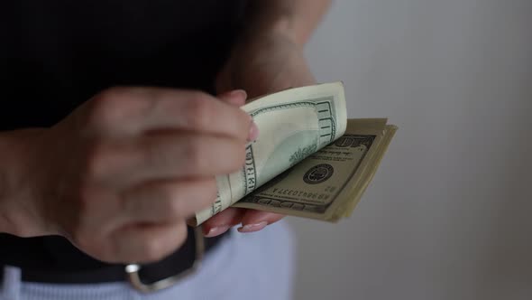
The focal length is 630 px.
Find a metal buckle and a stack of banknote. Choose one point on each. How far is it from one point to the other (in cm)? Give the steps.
Metal buckle: at (171, 279), depth ≈ 43.6 cm
Stack of banknote: at (305, 156), depth ≈ 38.2 cm
Gap across the image ≈ 12.3 cm
Depth gap = 43.6 − 38.2 = 5.4 cm
Straight-line distance = √(gap across the image² + depth gap²) = √(12.3² + 5.4²) = 13.4 cm
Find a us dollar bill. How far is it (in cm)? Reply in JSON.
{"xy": [327, 176], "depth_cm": 36.4}
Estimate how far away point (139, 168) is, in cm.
26.4
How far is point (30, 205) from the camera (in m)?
0.295
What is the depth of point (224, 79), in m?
0.469
